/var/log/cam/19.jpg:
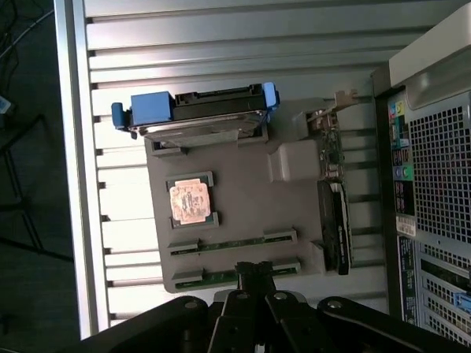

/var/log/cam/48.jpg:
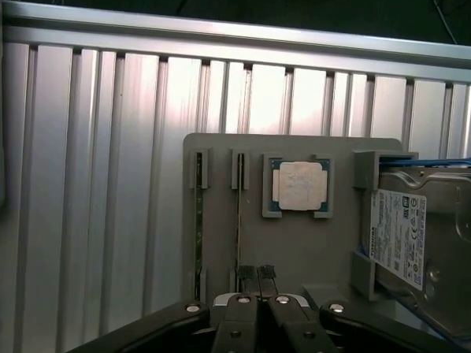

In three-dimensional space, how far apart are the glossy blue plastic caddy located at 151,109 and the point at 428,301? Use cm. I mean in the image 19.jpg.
34.9 centimeters
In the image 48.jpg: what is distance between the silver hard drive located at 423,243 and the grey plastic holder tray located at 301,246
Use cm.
11.3 centimeters
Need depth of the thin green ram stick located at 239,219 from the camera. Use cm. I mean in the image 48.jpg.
28.1 centimeters
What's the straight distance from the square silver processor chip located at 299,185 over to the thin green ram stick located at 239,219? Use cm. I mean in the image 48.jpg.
6.2 centimeters
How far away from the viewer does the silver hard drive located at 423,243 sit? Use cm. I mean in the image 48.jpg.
19.8 centimeters
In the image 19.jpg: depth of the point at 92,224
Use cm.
37.3 centimeters
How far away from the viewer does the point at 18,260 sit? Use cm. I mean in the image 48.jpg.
28.9 centimeters
